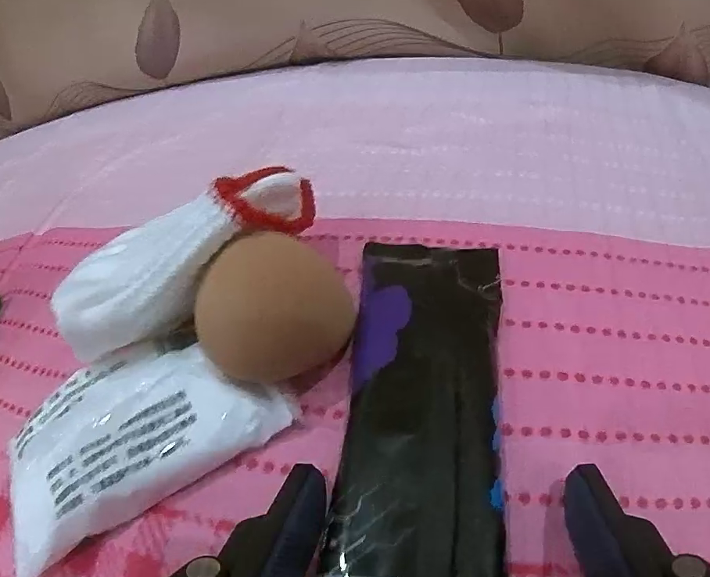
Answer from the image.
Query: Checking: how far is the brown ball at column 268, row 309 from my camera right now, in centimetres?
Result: 12.4 centimetres
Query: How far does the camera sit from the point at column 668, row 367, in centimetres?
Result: 12.9 centimetres
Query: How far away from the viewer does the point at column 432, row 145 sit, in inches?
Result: 9.6 inches
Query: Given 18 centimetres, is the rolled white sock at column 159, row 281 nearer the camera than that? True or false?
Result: True
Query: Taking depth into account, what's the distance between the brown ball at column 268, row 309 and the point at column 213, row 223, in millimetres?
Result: 28 millimetres
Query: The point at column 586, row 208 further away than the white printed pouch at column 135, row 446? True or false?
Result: True
